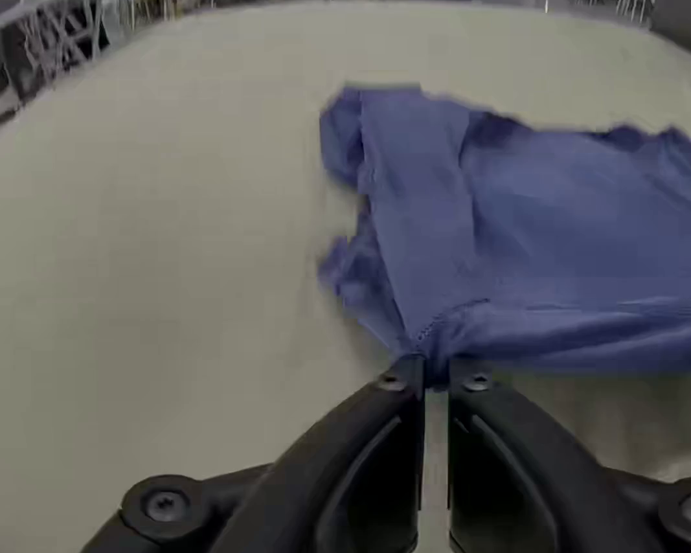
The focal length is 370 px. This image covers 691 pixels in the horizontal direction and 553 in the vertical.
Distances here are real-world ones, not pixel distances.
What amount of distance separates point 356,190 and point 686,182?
360mm

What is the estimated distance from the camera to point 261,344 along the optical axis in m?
0.248

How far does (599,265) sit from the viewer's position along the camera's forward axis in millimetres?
165

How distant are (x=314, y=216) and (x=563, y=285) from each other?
0.219 m

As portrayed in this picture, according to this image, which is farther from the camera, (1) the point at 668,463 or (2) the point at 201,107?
(2) the point at 201,107

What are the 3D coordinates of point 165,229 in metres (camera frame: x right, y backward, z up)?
(-0.172, -0.329, 0.036)

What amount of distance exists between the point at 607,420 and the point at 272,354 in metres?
0.214

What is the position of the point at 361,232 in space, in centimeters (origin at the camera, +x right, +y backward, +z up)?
(1.2, -29.6, 3.5)

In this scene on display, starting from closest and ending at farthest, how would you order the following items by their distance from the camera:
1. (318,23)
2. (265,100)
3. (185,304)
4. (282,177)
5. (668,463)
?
1. (668,463)
2. (185,304)
3. (282,177)
4. (265,100)
5. (318,23)

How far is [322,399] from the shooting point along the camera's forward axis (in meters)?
0.219

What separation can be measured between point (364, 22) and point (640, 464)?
98.7cm

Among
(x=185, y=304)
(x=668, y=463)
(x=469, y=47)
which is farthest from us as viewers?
(x=469, y=47)

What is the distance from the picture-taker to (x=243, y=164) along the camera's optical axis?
386mm

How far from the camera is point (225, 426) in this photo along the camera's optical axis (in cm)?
21.3

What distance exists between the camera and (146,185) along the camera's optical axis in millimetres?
379

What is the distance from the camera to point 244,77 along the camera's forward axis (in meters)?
0.564

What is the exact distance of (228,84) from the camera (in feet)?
1.803

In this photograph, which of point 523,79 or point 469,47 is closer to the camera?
point 523,79

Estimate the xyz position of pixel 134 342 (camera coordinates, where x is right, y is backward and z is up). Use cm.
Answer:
(-15.9, -25.4, -5.5)

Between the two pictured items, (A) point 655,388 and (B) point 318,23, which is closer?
(A) point 655,388

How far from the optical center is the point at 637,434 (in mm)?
168

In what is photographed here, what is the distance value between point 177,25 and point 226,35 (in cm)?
37.8

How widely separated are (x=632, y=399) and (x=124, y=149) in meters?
0.604
